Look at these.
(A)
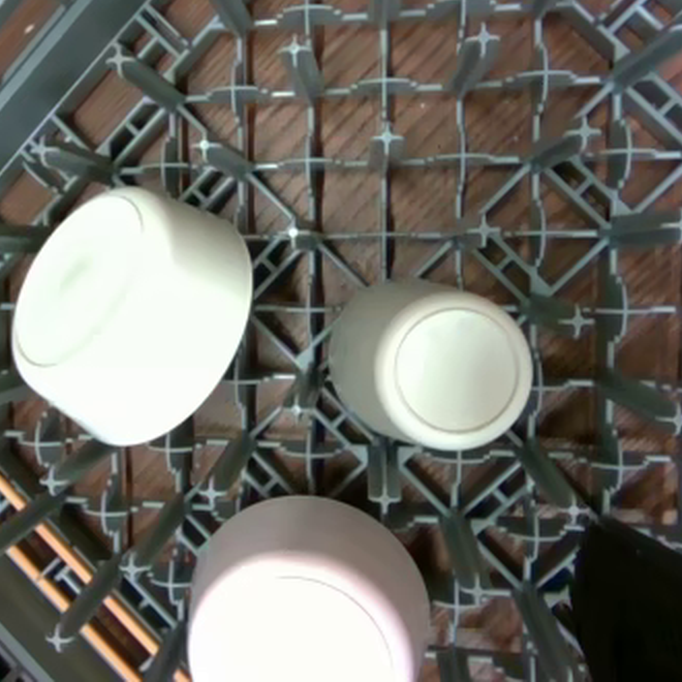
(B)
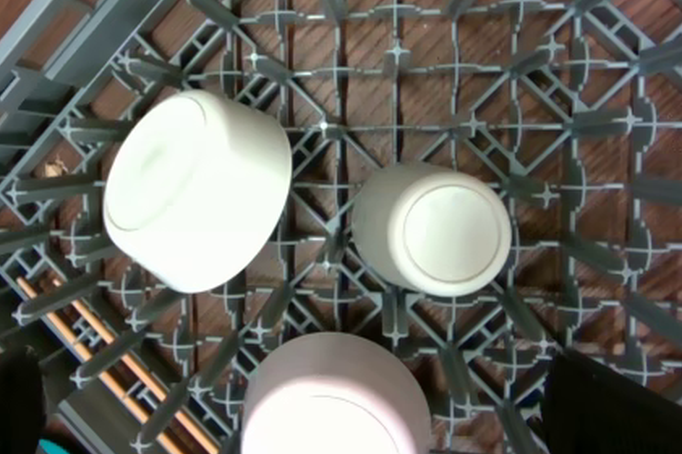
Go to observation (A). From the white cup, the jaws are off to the right as seen in the photo.
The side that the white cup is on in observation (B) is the left.
